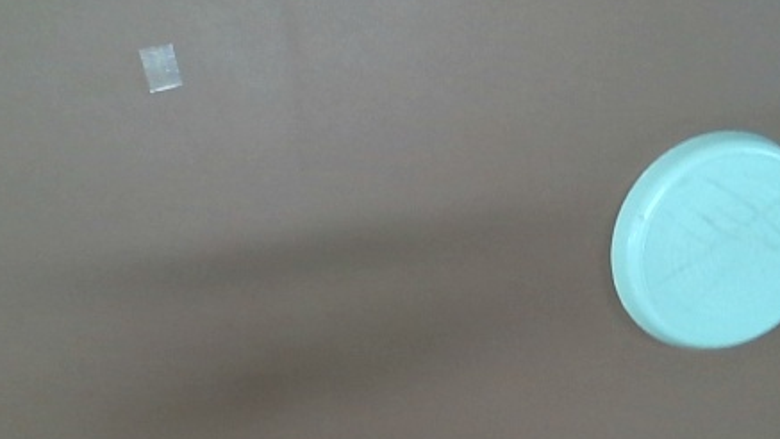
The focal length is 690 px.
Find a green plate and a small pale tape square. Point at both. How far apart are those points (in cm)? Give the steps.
Green plate: pixel (720, 238), depth ≈ 55.9 cm
Small pale tape square: pixel (157, 68), depth ≈ 49.8 cm
Offset in the image plane ≈ 45.4 cm
Depth offset = 55.9 - 49.8 = 6.1 cm
Distance = sqrt(offset in the image plane^2 + depth offset^2) = sqrt(45.4^2 + 6.1^2) = 45.8 cm
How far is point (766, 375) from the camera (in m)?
0.611
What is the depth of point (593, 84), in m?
0.531
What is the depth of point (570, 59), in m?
0.525
